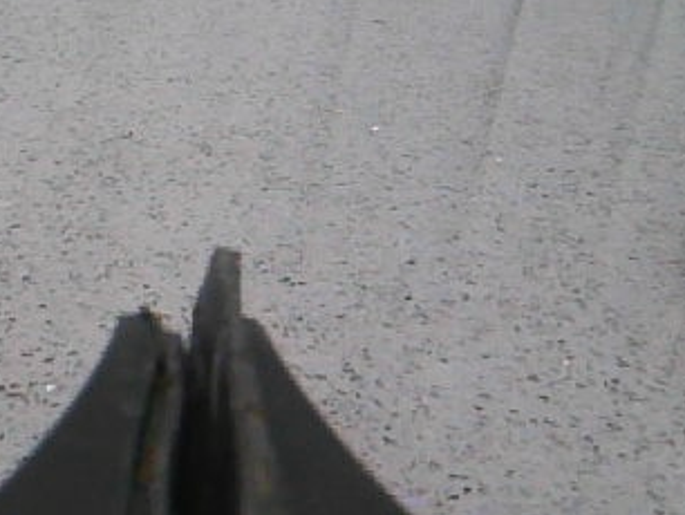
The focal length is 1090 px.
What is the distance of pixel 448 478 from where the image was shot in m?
0.240

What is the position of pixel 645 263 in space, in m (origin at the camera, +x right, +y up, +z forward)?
(0.088, -0.001, 0.339)

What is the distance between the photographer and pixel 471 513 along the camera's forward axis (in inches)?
9.11

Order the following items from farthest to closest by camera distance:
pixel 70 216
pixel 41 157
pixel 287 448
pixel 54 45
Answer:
1. pixel 54 45
2. pixel 41 157
3. pixel 70 216
4. pixel 287 448

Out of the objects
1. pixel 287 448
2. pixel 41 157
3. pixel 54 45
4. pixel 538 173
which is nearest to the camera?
pixel 287 448

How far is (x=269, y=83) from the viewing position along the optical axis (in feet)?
1.393

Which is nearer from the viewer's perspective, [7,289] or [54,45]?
[7,289]

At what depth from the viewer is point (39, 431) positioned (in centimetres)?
22.8

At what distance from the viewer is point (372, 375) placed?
0.267 metres

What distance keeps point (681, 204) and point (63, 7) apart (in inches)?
10.43

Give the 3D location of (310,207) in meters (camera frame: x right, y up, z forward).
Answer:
(-0.010, 0.015, 0.337)

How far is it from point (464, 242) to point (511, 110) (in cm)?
12.0

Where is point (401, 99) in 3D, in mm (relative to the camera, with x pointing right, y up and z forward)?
(23, 61, 429)

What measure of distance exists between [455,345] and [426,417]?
1.26 inches

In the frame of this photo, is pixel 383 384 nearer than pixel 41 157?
Yes

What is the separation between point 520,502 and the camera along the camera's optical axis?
9.36 inches

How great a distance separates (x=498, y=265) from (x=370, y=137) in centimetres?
8.7

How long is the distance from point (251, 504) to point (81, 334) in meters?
0.185

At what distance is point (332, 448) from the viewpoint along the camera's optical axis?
0.093m

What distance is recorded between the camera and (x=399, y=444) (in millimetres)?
246

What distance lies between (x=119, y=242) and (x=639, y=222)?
167 mm

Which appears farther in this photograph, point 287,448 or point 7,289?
point 7,289

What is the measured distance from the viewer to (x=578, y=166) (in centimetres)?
39.7
